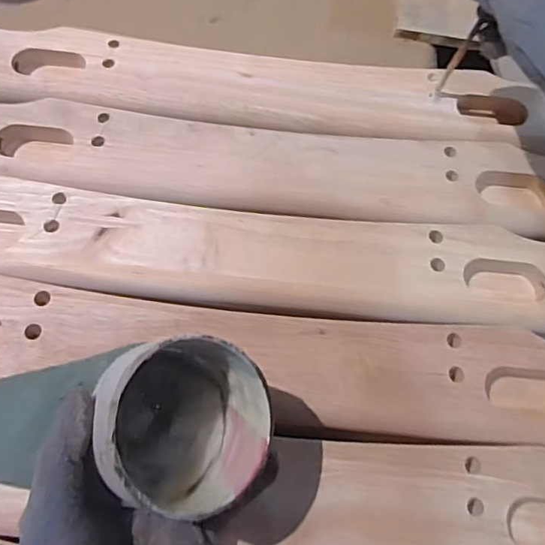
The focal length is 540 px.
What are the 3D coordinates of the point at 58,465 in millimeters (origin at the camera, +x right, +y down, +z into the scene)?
(-95, 85, 244)

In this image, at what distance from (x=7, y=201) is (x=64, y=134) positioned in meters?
0.068

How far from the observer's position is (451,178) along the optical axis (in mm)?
405

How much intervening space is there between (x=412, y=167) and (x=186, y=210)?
0.175 meters

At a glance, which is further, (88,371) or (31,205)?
(31,205)

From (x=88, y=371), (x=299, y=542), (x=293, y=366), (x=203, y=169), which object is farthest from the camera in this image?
(x=203, y=169)

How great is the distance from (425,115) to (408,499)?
0.916ft

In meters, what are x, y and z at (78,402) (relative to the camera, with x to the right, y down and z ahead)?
(-0.091, 0.060, 0.255)

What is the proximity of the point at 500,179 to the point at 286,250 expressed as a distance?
18.2 centimetres

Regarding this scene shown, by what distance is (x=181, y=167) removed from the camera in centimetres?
38.9

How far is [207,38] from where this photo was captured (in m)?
0.755

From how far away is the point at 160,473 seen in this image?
28.3 cm

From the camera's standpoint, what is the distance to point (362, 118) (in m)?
0.422

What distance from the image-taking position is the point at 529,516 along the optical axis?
342 mm

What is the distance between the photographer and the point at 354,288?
36.6 centimetres

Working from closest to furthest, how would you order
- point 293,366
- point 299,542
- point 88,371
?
1. point 88,371
2. point 299,542
3. point 293,366

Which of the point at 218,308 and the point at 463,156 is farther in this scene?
the point at 463,156

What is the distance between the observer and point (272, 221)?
382 millimetres

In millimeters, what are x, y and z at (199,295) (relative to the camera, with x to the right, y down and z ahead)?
(-49, 14, 358)

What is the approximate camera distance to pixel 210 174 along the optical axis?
0.389 m

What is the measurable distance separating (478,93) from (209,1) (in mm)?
498

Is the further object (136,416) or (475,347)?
(475,347)

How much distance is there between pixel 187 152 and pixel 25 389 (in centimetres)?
20.6
